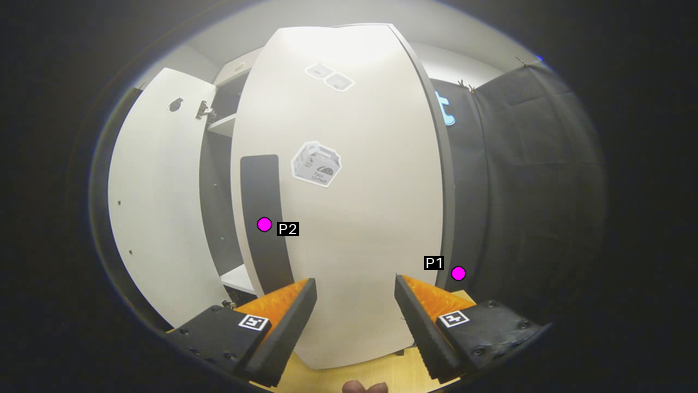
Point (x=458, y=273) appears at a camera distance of 0.856 m.
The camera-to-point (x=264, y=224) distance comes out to 0.173 m.
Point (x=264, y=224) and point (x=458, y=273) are 1.142 m apart.
